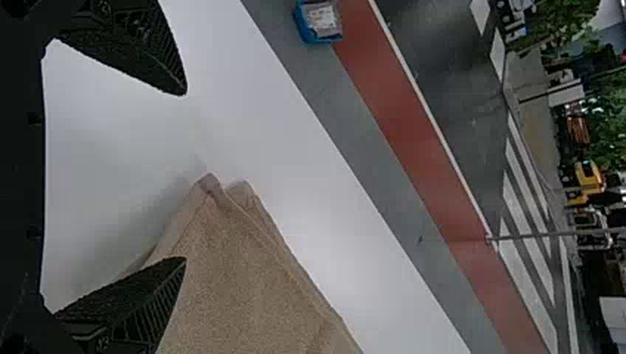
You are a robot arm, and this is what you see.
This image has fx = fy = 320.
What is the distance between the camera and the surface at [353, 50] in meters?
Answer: 2.21
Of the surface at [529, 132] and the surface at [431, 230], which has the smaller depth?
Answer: surface at [431, 230]
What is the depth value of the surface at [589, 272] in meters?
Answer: 6.54
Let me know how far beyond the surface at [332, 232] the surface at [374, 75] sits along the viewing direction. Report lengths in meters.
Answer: 1.94
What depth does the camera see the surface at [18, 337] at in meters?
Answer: 0.11
